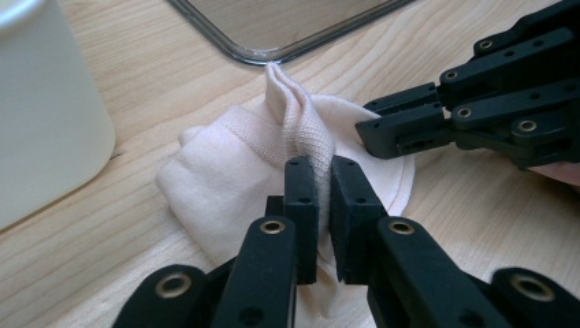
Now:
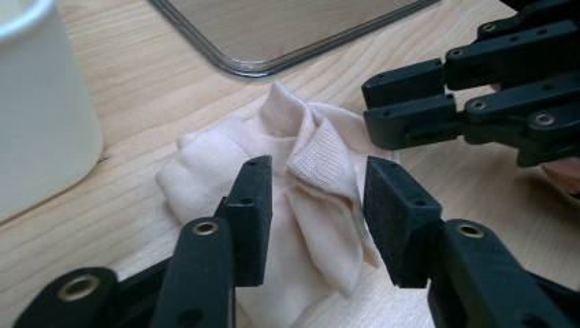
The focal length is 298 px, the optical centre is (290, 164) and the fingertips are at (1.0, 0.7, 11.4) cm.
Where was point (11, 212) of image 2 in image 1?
[29, 210]
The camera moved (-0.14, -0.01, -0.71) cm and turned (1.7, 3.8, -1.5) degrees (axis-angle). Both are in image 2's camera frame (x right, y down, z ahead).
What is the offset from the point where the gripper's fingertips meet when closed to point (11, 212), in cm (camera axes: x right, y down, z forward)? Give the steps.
Same point in image 1: (29, 210)
Lens distortion: small
Corrected for the turn = (29, 210) rotated by (-1.7, -3.8, 1.5) degrees = (-11, 215)
Parallax in x = -11 - 11 = -22 px
Pixels from centre = -11 - 290 = -301 px
Depth = (focal length × move right - pixels from centre × move ahead) / parallax = (298 × (-0.14) - (-301) × (-0.71)) / (-22) = (-41.72 - 213.71) / (-22) = -255.43 / (-22) = 11.6 cm
Right of the camera = (x - centre x) × depth / focal length = (11 - 290) × 11.6 / 298 = -10.9 cm
Down from the camera = (y - centre y) × depth / focal length = (212 - 164) × 11.6 / 298 = 1.9 cm
Offset = (right, down, depth) - fingertips = (-10.9, 1.9, 11.6) - (1.0, 0.7, 11.4) = (-11.9, 1.2, 0.2) cm
Would closing now pinch that exact spot? no
